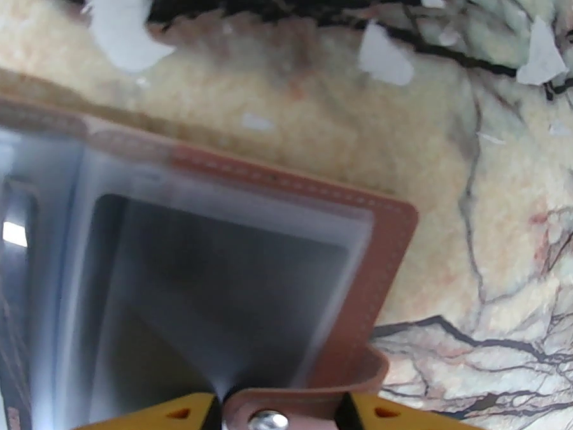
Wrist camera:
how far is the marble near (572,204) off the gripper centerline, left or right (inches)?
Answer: 4.0 inches right
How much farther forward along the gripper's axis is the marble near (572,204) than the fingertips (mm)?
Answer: 48 millimeters
